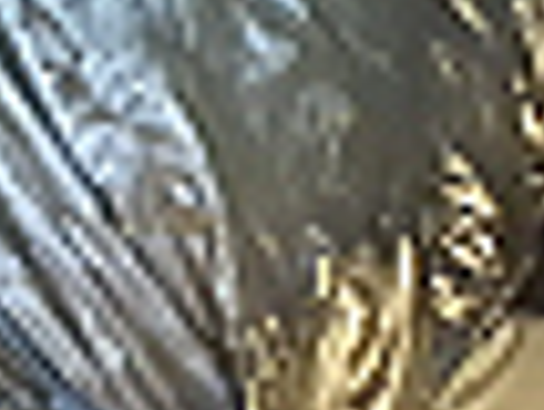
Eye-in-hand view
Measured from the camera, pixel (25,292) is 13 centimeters away.
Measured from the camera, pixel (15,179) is 13 centimeters away.
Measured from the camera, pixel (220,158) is 14 centimeters away.
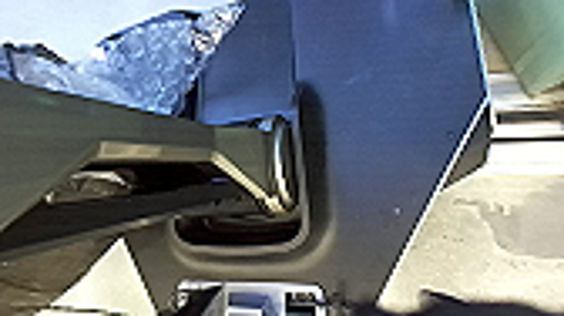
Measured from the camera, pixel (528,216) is 58 centimeters away.
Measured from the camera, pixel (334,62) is 41 centimeters away.
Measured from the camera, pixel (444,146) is 35 centimeters away.
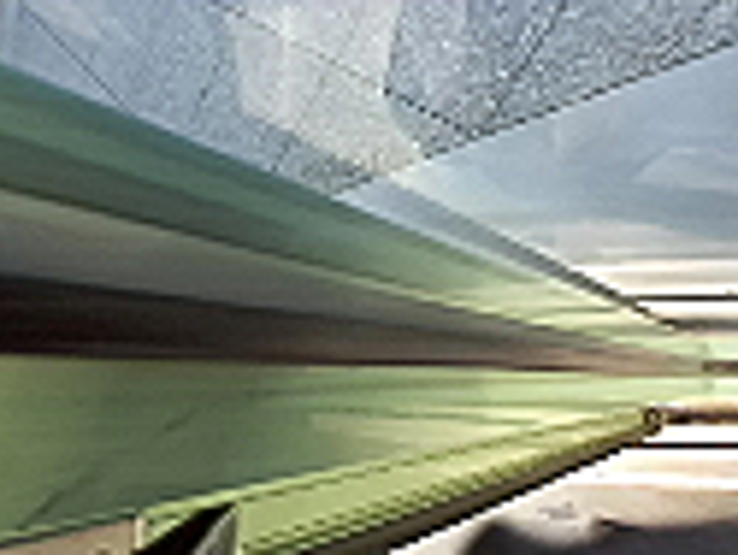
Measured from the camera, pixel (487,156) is 98 centimeters away.
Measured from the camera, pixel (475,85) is 98 centimeters away.
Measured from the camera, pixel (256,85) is 121 centimeters away.
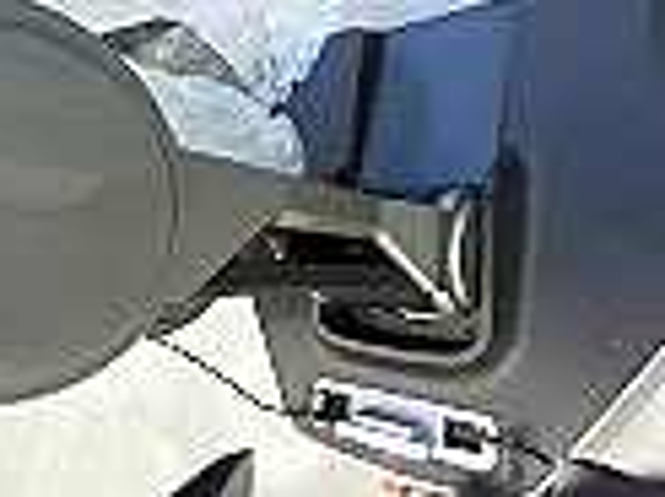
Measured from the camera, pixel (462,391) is 48 centimeters away.
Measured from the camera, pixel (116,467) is 152 centimeters away.
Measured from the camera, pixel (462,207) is 44 centimeters away.
